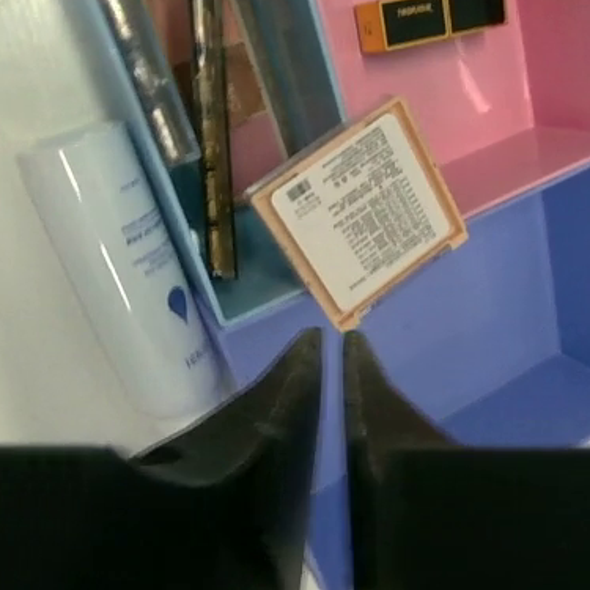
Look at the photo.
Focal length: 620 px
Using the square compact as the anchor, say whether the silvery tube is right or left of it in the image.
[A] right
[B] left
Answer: [B] left
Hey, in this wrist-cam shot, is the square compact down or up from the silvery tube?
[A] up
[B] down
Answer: [B] down
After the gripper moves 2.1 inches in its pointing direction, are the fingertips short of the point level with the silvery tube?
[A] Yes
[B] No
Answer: [A] Yes
